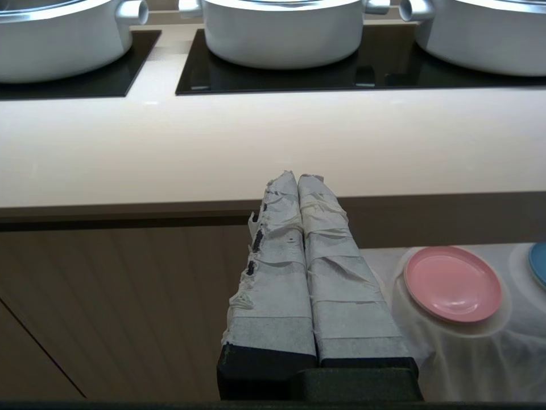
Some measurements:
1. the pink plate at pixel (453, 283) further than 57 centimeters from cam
yes
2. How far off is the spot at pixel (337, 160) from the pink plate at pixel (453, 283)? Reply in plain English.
About 52.3 centimeters.
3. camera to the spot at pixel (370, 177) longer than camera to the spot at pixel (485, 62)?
no
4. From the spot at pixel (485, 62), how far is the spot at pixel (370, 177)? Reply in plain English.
Best guess: 38.5 centimeters.
